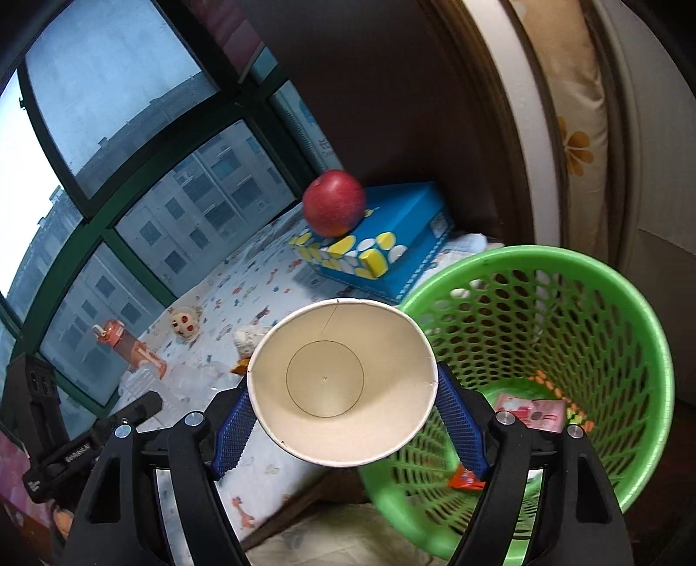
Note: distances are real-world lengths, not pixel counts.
Q: Between the point at x=346, y=188 and the point at x=312, y=301, what's the distance?
A: Approx. 20.3 cm.
Q: Please tell me the depth of the point at x=346, y=188 as seen from the camera.
A: Approx. 31.6 cm.
Q: Where along the depth axis is the point at x=328, y=459, counting from the camera?
A: Approx. 8.9 cm.
Q: depth check: the point at x=312, y=301 vs the point at x=480, y=265, which is farther
A: The point at x=312, y=301.
Q: What distance is the point at x=193, y=350 from the camera at?
A: Approx. 57.3 cm.
Q: Please tell me whether the point at x=558, y=375 or the point at x=480, y=419 is farther from the camera.
A: The point at x=558, y=375.
